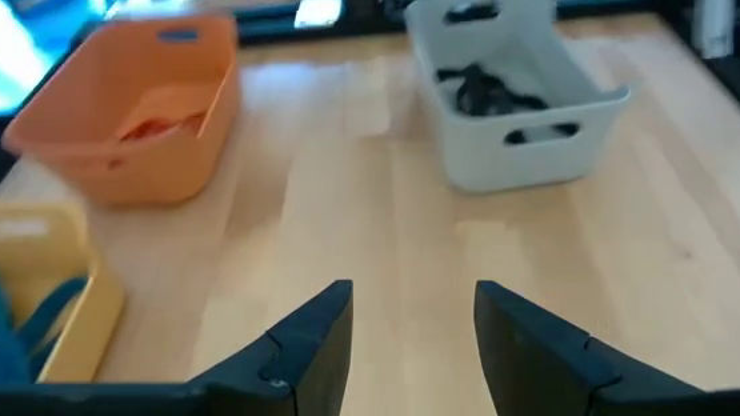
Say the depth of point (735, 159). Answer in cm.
35.5 cm.

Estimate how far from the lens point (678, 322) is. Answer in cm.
26.8 cm.

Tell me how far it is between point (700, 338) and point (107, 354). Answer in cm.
38.8 cm.

